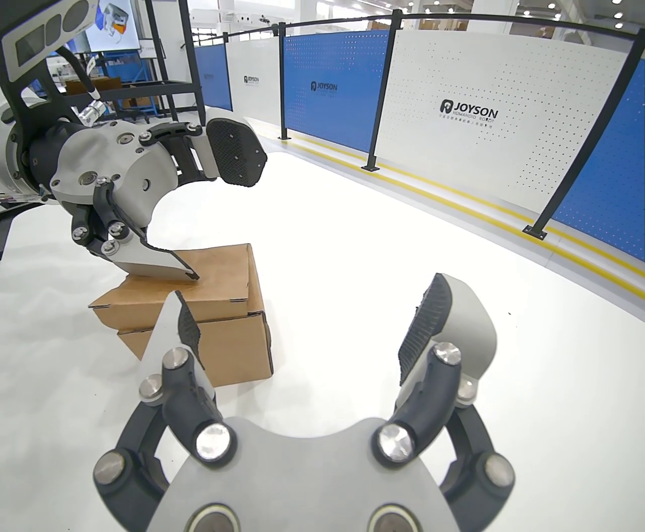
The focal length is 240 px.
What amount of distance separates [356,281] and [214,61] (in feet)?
15.291

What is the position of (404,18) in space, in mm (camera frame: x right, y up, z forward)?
(694, 1872, 1661)

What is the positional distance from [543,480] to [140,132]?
0.363 m

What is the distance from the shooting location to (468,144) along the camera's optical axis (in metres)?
1.714

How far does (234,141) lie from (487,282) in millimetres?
310

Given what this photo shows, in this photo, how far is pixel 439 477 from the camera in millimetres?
152

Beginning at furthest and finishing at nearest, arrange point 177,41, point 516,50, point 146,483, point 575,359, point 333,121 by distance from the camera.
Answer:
point 177,41 > point 333,121 > point 516,50 > point 575,359 > point 146,483

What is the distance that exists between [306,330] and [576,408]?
0.231 m

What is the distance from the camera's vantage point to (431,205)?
1.865 meters

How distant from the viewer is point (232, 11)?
3242 millimetres

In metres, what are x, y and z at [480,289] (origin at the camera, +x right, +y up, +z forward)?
(0.195, -0.023, 0.280)

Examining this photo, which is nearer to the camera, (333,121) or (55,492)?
(55,492)

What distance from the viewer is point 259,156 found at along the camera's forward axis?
190 millimetres

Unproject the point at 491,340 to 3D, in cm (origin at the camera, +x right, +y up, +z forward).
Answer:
(5.3, -2.1, 7.2)

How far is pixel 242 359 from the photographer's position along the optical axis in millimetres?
171

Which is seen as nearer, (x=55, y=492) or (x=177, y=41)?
(x=55, y=492)

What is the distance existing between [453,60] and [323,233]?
2.034m

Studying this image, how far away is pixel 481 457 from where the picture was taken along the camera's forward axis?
0.061 m

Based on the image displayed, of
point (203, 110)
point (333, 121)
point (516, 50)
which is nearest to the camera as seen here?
point (203, 110)

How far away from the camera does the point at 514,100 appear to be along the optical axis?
4.538ft

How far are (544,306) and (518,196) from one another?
187.3cm

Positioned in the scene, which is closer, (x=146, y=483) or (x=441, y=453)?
(x=146, y=483)

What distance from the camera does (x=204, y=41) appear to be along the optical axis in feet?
11.408
